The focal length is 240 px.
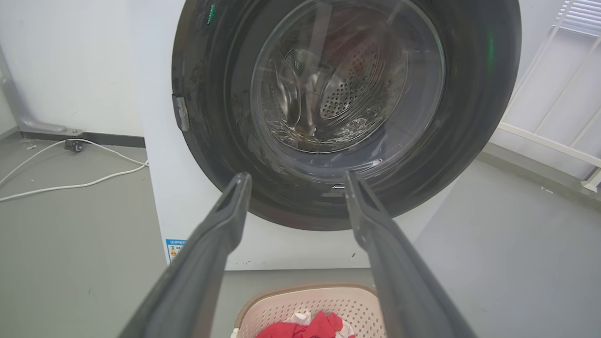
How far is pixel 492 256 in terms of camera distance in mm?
850

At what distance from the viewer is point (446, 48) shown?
0.33 metres

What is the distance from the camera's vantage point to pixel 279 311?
18.99 inches

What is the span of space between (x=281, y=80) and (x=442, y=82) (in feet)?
0.84

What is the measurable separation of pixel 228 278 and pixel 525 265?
104.1 centimetres

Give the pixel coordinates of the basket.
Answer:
(308, 299)

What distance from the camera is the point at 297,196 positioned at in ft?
1.46

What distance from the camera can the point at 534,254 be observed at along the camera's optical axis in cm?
88.8

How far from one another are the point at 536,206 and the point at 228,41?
1645 mm

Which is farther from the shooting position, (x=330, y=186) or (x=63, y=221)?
(x=63, y=221)

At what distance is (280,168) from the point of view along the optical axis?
422 mm

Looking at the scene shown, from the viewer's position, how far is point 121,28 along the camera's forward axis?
77.8 centimetres

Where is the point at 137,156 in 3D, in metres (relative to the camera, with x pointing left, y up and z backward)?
(0.692, 0.051, -0.997)

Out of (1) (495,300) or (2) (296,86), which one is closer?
(2) (296,86)

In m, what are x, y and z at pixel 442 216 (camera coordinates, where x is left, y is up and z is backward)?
(-0.606, -0.201, -0.996)

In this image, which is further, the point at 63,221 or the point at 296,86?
the point at 63,221

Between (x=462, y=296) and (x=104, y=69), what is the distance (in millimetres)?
1438

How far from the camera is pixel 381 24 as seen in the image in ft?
1.10
